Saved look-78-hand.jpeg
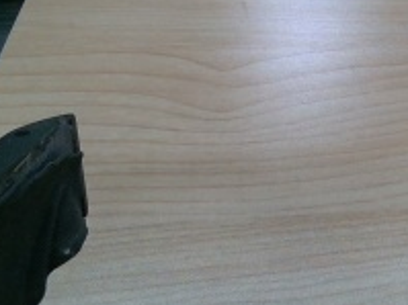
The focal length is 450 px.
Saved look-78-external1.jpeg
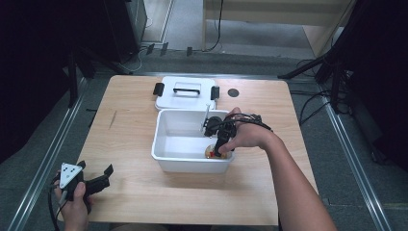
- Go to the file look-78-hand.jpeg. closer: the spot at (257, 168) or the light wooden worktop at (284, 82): the spot at (257, 168)
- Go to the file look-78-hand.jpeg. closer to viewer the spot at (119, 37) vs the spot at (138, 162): the spot at (138, 162)
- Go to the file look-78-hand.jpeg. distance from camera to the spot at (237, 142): 15 centimetres
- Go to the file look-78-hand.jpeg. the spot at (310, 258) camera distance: 12 centimetres
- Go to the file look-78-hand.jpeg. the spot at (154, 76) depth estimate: 18 centimetres
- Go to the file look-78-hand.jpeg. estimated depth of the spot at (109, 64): 18 centimetres
